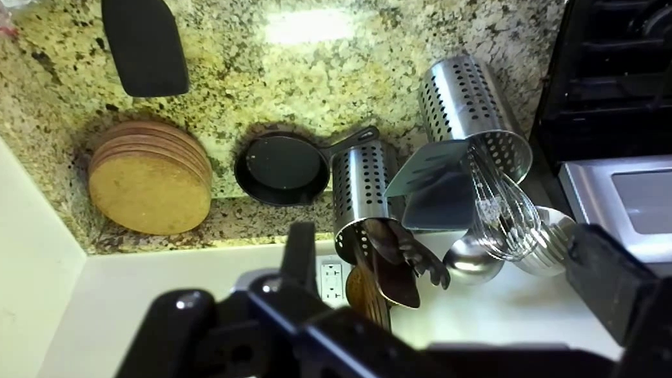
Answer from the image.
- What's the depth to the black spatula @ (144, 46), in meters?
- 0.660 meters
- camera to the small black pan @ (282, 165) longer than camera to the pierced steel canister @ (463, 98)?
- yes
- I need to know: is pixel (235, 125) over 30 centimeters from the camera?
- yes
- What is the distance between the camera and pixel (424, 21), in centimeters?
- 65.2 centimeters
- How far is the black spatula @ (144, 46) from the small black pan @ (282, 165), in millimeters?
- 274 millimeters
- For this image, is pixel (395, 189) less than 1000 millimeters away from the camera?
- yes
